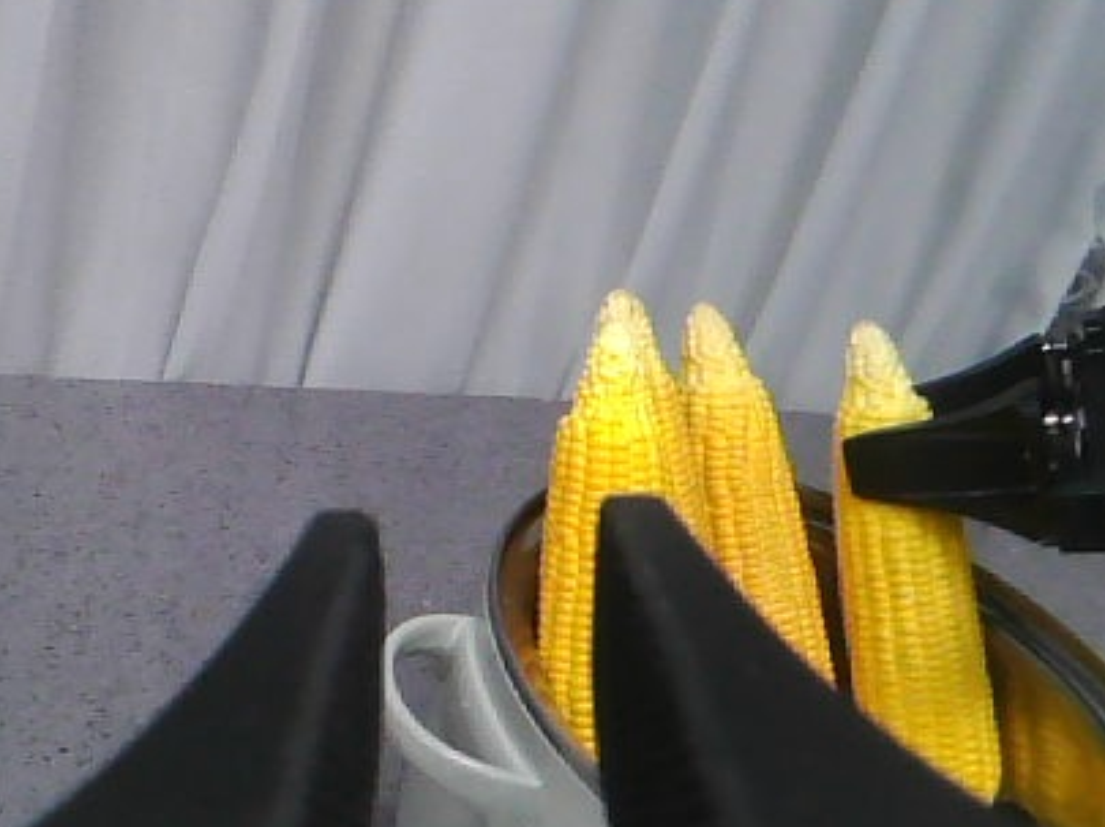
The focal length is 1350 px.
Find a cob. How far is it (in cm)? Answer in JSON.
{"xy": [915, 645], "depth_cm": 47.7}
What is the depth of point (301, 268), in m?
0.78
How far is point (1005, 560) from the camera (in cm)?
84.8
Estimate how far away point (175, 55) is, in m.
0.70
